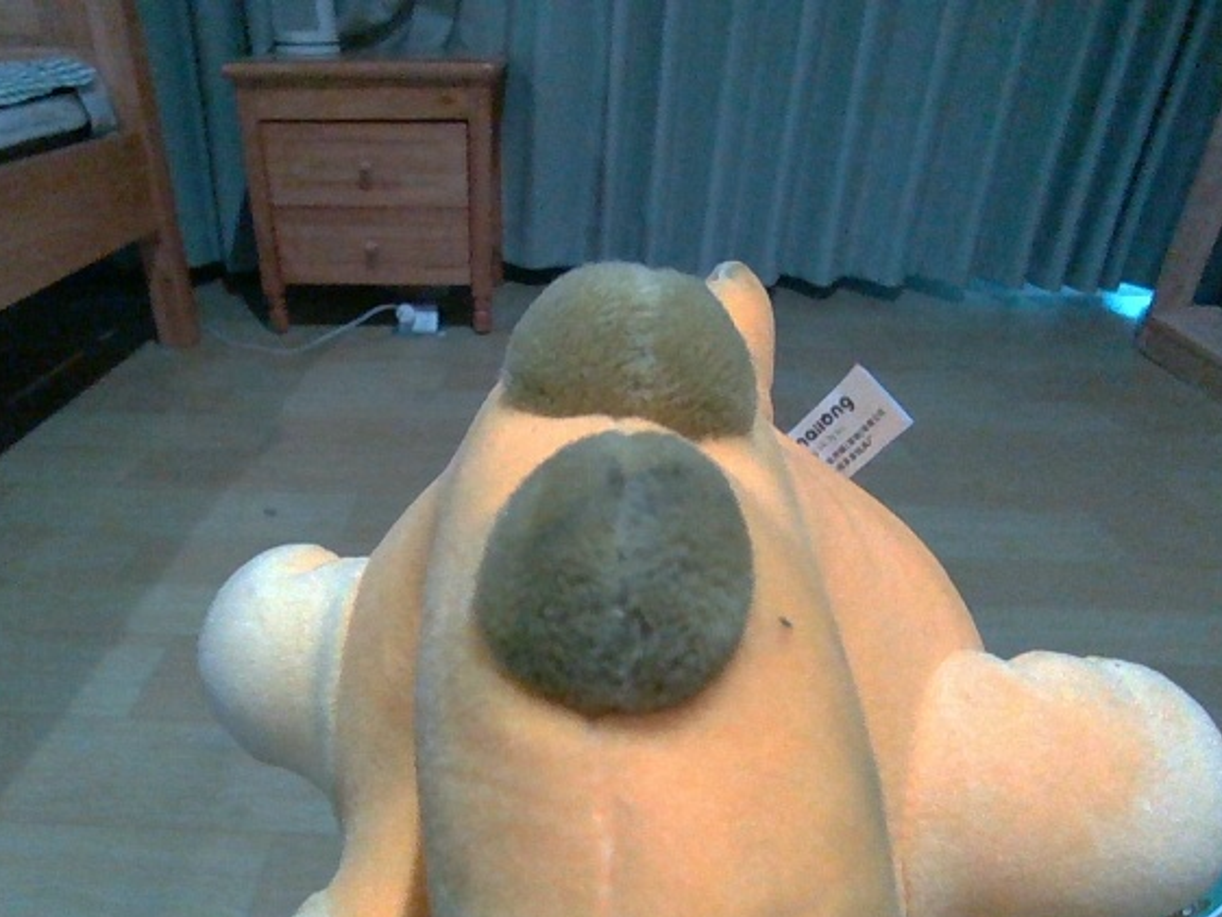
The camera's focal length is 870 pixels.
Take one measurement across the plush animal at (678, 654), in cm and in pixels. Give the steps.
True span ≈ 15.5 cm
Endpoints: (201, 654), (1061, 654)
Span in pixels = 1061 - 201 = 860 px
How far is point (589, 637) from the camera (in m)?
0.07
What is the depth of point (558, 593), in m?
0.07
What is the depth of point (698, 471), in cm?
7.0
